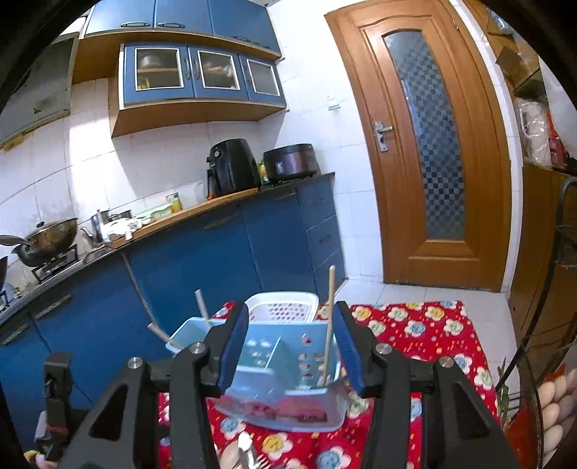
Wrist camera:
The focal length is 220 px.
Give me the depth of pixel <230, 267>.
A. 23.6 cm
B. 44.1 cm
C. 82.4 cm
C
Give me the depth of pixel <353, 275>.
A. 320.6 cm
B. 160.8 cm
B
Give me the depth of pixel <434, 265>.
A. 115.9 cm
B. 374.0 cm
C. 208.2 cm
A
